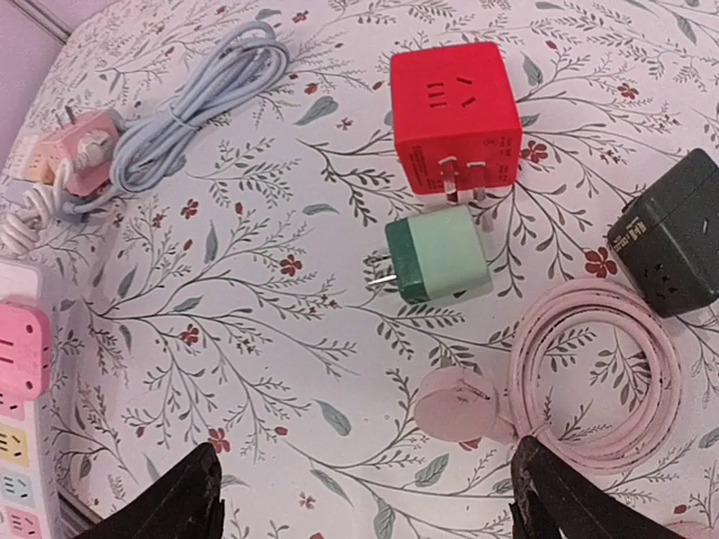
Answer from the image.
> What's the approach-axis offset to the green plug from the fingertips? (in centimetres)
10.3
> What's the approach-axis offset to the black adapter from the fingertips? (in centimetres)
5.4
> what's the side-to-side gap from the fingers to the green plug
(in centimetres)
3.6 to the right
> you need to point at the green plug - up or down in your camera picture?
up
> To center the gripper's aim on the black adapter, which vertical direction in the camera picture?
up
